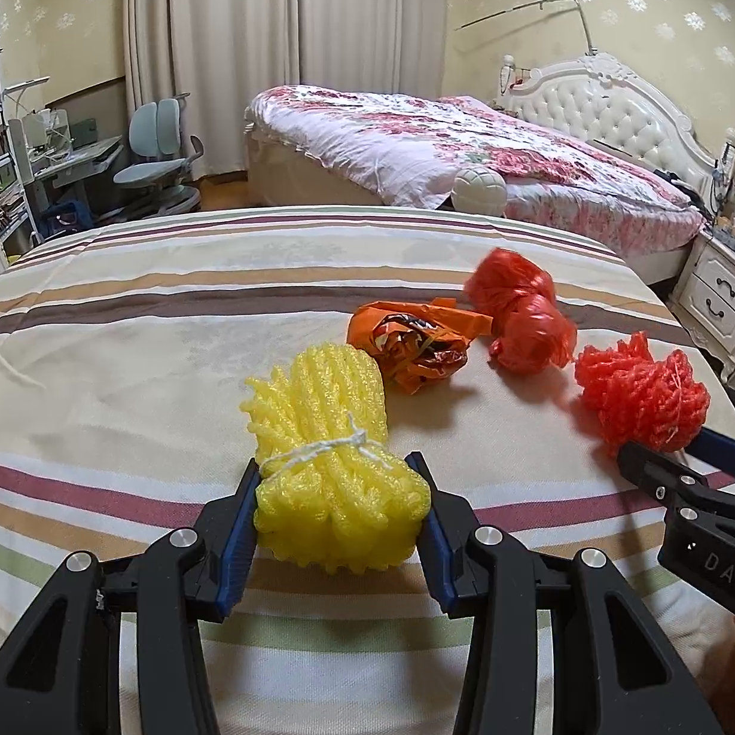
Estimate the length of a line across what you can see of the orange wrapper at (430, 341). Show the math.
Actual span ≈ 4.8 cm
Endpoints: (379, 302), (462, 366)
Span in the image = sqrt((462 - 379)^2 + (366 - 302)^2) = 105 px
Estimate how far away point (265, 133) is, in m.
1.28
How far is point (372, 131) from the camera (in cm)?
72.1
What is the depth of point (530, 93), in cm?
177.9
